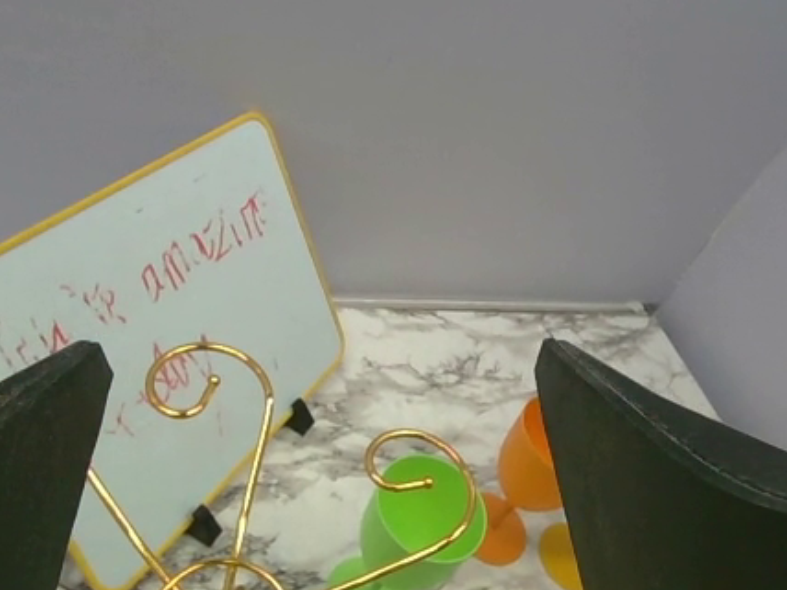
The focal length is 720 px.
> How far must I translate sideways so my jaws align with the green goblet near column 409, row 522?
4.7 centimeters to the right, approximately.
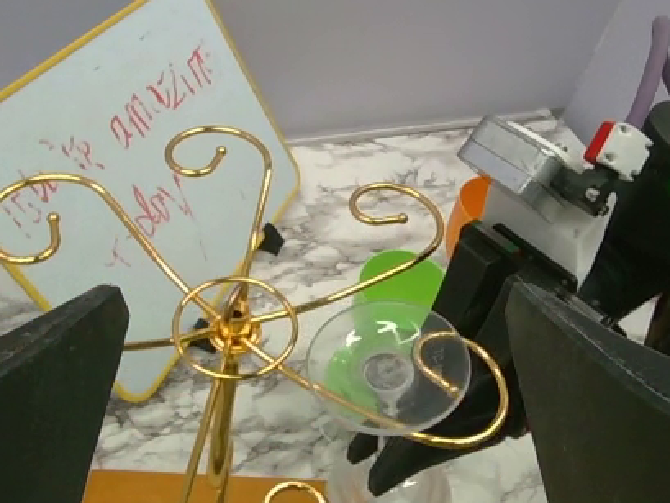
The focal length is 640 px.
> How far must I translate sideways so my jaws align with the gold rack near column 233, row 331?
4.4 centimeters to the left, approximately.
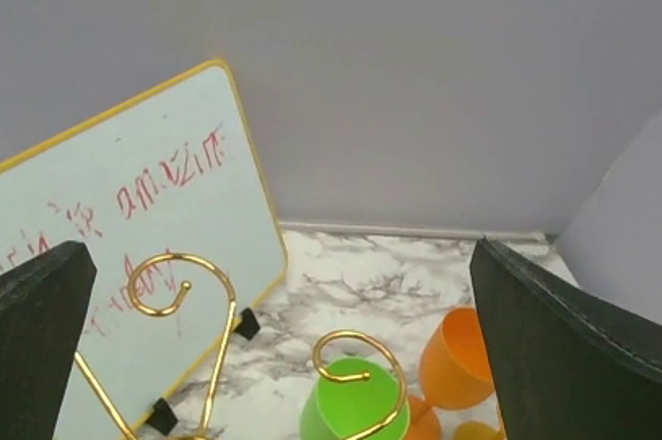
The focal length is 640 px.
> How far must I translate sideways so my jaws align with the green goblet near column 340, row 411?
3.2 centimeters to the right, approximately.
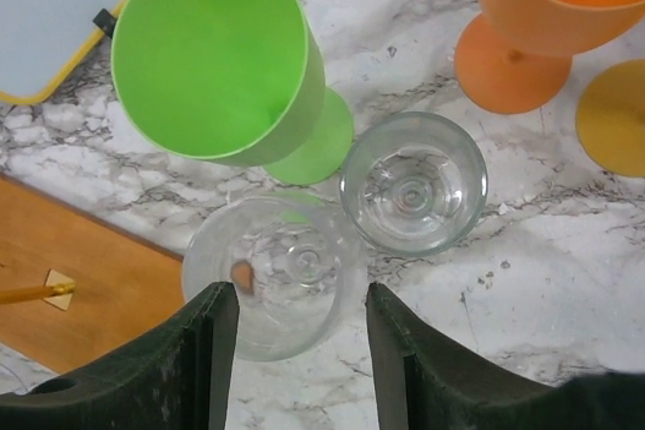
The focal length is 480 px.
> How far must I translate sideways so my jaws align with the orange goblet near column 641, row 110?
21.2 centimeters to the right, approximately.
